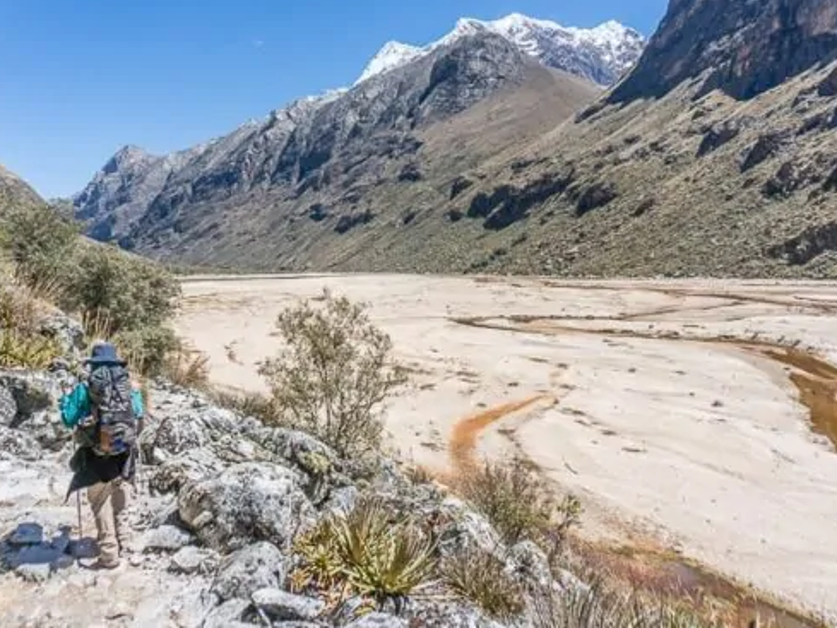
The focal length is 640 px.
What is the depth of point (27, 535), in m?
5.211
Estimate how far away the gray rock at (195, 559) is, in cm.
521.1
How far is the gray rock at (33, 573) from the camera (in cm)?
475.6
